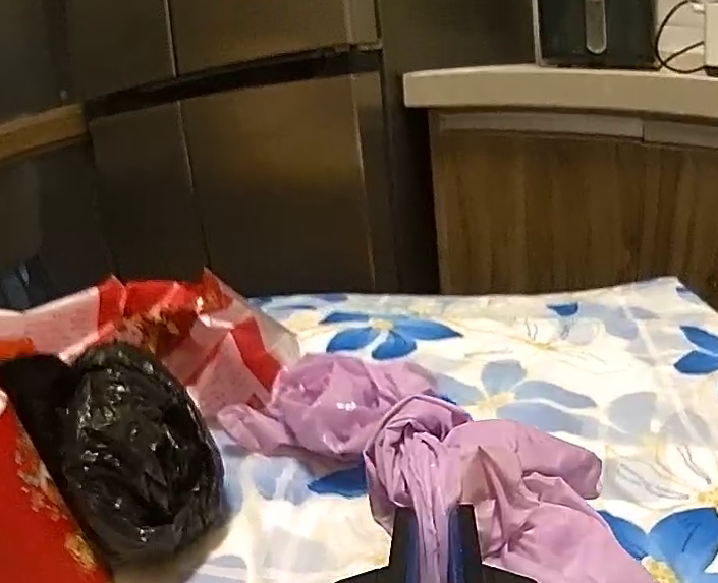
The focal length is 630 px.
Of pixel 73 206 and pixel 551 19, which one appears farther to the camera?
pixel 73 206

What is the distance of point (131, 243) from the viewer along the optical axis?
1.261 metres

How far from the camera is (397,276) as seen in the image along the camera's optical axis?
95.4 cm

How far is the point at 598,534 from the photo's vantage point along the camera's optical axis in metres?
0.138

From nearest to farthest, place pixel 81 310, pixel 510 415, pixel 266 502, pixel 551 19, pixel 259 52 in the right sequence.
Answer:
1. pixel 266 502
2. pixel 510 415
3. pixel 81 310
4. pixel 259 52
5. pixel 551 19

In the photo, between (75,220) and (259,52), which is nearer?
(259,52)

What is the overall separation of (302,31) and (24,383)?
2.405 feet

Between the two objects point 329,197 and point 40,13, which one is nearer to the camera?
point 329,197

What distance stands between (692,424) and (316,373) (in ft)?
0.656

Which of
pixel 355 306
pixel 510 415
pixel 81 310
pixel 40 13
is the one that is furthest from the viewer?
pixel 40 13

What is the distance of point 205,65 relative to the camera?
94.6cm

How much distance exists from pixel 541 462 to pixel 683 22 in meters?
1.193

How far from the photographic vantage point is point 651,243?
2.559 ft

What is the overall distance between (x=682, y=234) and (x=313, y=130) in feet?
1.754

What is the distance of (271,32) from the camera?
852 mm

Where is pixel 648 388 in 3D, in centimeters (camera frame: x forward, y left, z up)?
(33.4, -17.0, -5.4)

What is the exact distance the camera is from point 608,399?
32.2cm

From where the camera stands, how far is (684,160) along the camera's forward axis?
0.716m

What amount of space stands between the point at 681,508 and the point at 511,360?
163 mm

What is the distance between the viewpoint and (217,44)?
0.918 meters

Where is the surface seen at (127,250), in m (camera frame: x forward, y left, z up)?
(1.283, 0.502, 0.098)

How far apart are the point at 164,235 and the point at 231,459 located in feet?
3.126

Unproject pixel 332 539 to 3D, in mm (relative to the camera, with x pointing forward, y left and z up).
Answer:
(230, 12, -97)
